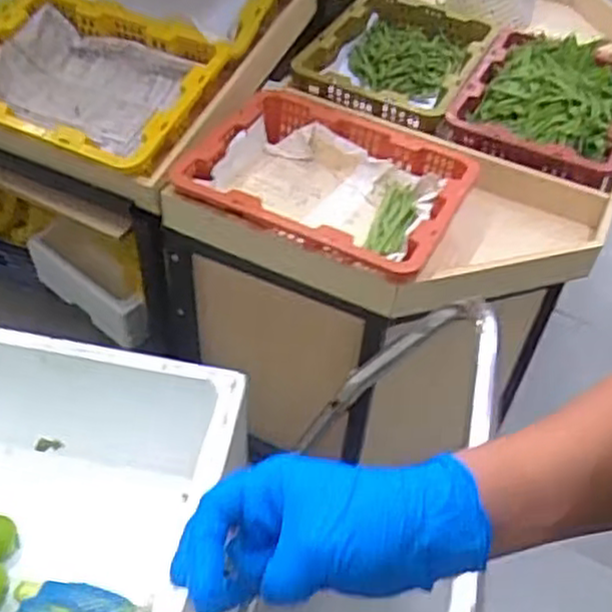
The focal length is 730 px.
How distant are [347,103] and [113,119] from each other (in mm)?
395

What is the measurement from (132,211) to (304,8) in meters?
0.521

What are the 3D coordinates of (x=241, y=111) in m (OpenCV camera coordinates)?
(-0.100, -0.305, 1.146)

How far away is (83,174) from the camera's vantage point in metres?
1.109

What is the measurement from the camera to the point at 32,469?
1.298 meters

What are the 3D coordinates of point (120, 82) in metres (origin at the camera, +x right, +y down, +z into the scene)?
(-0.318, -0.384, 1.257)

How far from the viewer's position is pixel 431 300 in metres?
1.013

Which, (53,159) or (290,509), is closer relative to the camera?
(290,509)

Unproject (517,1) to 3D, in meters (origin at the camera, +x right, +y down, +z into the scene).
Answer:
(0.465, -0.670, 1.583)

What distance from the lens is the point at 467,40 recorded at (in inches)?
57.41

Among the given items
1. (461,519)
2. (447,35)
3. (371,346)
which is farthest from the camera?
(447,35)

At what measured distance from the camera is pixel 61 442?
127.8 centimetres

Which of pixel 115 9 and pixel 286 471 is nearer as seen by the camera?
pixel 286 471

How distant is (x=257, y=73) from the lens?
1285mm

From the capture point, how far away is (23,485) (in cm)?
130.5

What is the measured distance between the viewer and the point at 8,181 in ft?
4.071

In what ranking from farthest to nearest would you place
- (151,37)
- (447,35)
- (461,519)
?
(447,35)
(151,37)
(461,519)

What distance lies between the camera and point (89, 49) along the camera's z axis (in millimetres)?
1278

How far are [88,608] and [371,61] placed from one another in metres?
1.079

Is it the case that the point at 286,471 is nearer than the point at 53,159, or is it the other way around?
the point at 286,471

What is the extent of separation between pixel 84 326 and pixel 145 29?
2.356ft

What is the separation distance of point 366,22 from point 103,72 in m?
0.546

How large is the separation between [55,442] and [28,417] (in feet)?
0.238
